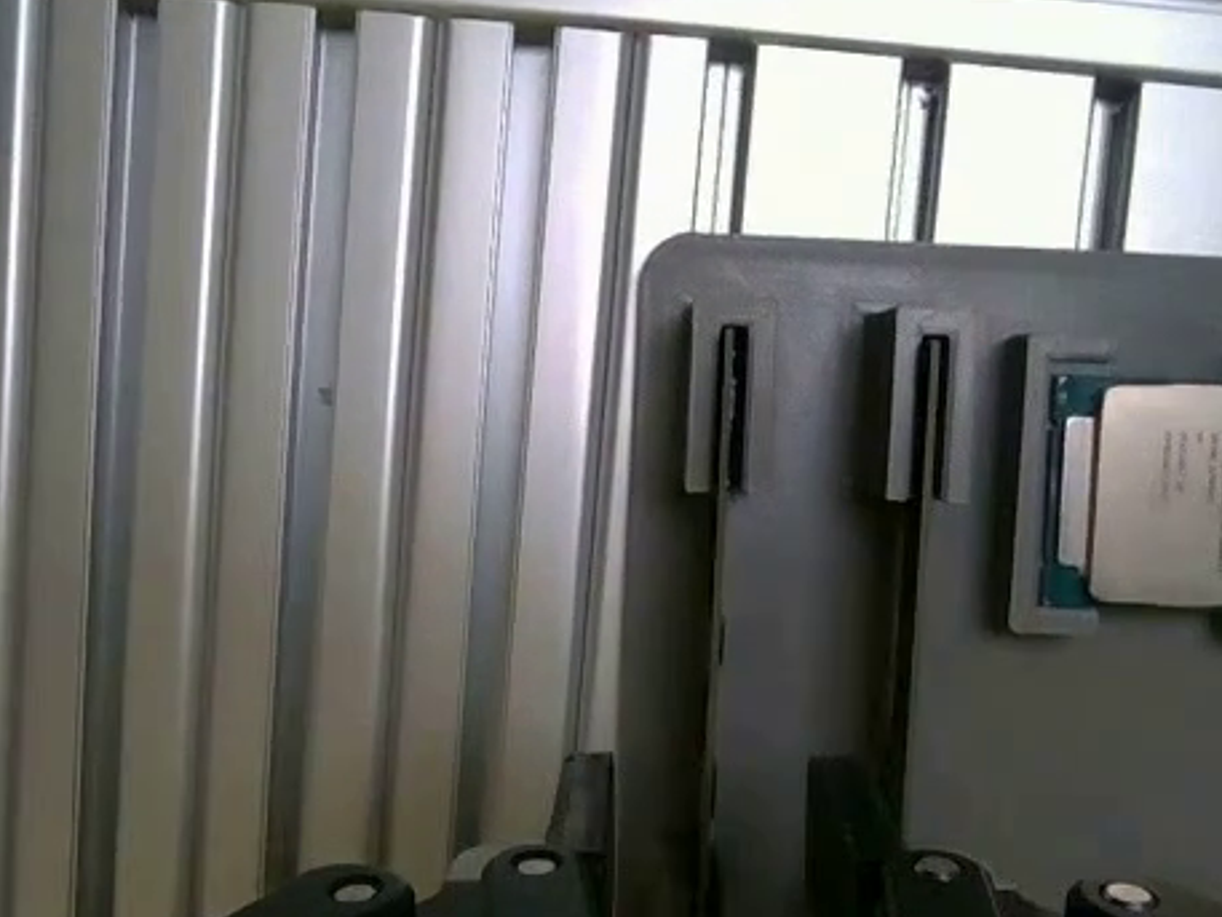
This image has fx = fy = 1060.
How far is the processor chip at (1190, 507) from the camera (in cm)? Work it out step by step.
Actual span ≈ 4.2 cm
Edges: (1184, 604), (1198, 385)
Span in pixels = √((1198 − 1184)² + (604 − 385)²) = 219 px
Distance = focal length × actual span ÷ span in pixels = 1060 × 4.2 ÷ 219 = 20.3 cm
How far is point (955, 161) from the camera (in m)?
0.212
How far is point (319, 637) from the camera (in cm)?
21.6
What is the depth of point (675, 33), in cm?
21.1
